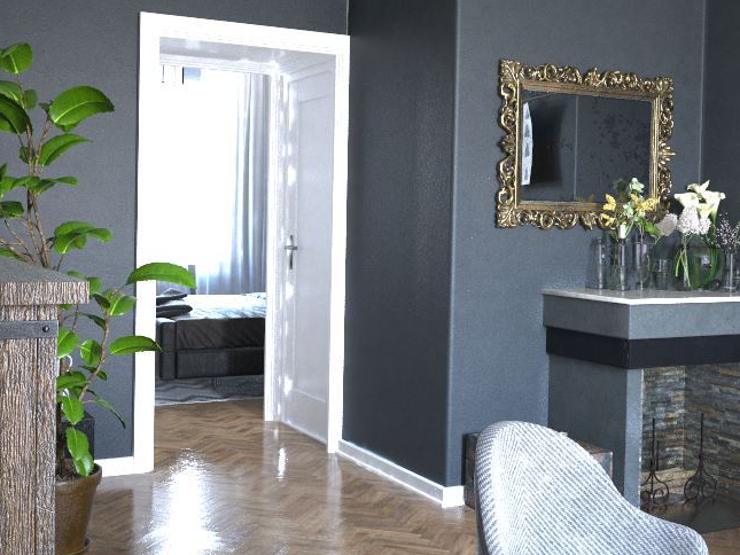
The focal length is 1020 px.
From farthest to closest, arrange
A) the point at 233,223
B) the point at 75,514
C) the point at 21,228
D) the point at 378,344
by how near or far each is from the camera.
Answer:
the point at 233,223 → the point at 378,344 → the point at 21,228 → the point at 75,514

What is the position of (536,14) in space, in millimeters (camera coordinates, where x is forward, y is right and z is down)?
(4698, 777, -1229)

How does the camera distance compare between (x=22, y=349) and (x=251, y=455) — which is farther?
(x=251, y=455)

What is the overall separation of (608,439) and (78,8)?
3.18 meters

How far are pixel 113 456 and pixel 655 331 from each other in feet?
8.79

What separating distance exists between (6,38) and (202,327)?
2887 mm

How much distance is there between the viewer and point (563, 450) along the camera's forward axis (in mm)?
2453

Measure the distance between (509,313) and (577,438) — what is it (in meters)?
0.65

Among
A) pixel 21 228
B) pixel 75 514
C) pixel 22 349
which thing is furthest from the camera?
pixel 21 228

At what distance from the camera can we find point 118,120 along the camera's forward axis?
16.4 ft

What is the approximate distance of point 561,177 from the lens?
479 centimetres

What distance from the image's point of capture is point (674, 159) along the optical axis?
16.9 ft

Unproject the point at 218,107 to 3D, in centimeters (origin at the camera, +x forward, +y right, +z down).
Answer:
(992, -148, -167)

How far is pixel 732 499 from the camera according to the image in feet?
15.7

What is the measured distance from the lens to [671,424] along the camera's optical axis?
5174 millimetres

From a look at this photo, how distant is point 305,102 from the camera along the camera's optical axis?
6093 millimetres

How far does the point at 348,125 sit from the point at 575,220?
140 centimetres

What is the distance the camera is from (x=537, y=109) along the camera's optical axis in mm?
4708

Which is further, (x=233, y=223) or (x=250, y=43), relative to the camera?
(x=233, y=223)

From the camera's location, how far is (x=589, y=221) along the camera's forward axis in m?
4.86

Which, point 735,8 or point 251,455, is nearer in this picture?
point 735,8

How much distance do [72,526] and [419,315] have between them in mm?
1829

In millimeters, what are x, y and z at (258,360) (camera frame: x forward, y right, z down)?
(7246, -787, 588)
